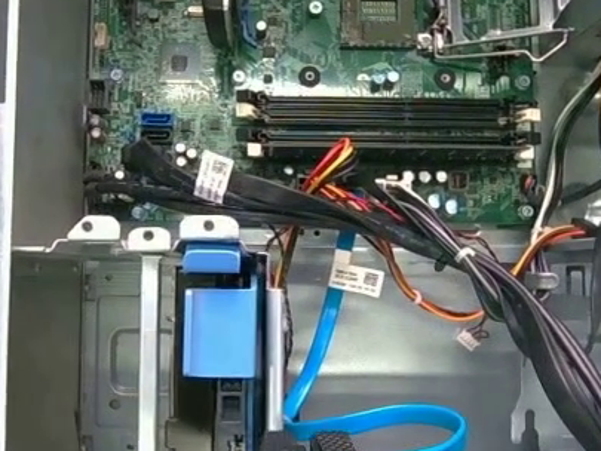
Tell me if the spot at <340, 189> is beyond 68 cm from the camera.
no
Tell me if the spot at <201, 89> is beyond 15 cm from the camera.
yes
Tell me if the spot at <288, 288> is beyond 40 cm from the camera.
no
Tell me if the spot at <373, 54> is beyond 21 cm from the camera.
yes
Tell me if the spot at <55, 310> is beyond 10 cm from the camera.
yes
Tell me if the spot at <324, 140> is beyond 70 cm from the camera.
no
